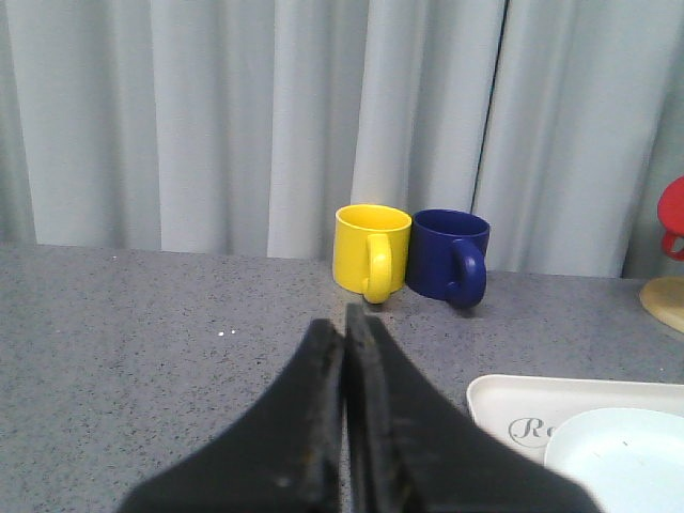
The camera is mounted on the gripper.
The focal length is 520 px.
Operator: Tell me the width of the yellow mug @ (x=371, y=232) in the real world. Tell me briefly.
Robot: Around 0.08 m, I'd say.
Operator: How far off is the yellow mug @ (x=371, y=232) from whoever took this picture? Tell me briefly.
Robot: Its depth is about 0.57 m.
Operator: Which is closer to where the photo was taken from, the tray @ (x=518, y=408) or the dark blue mug @ (x=447, y=246)? Tell me briefly.
Robot: I'd say the tray.
